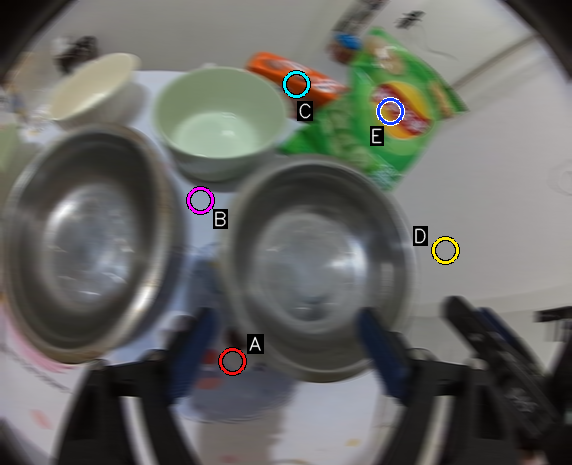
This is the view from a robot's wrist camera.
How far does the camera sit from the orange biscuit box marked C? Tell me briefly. Somewhere near 19.3 cm.
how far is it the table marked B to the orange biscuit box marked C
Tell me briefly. The distance is about 16.4 cm.
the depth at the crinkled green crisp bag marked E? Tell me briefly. Estimated at 16.4 cm.
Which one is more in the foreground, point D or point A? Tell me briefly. Pretty sure it's point A.
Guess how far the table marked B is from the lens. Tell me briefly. Estimated at 18.4 cm.
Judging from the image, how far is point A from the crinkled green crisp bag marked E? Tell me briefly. roughly 27.0 cm
